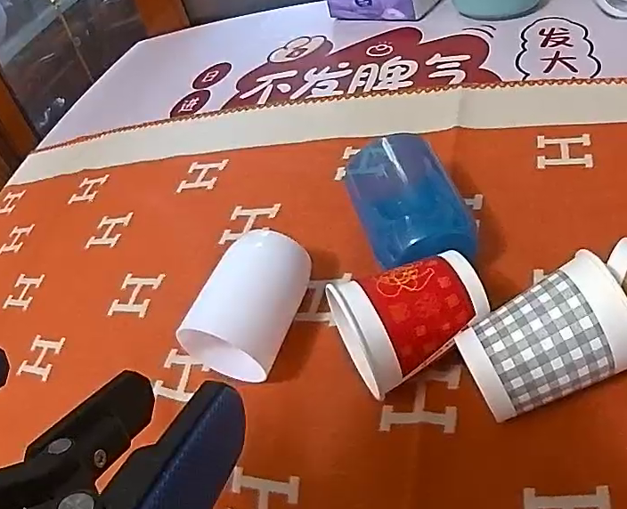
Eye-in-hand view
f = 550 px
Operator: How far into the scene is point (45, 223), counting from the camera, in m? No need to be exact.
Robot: Approximately 0.62 meters.
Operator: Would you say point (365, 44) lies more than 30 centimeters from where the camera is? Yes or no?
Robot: Yes.
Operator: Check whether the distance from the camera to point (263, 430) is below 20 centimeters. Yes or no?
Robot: No.
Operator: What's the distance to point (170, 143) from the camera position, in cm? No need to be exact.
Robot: Somewhere near 64 centimeters.
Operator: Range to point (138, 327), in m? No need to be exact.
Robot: Estimated at 0.45 meters.
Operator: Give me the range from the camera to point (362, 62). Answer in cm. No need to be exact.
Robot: 63 centimeters, roughly.
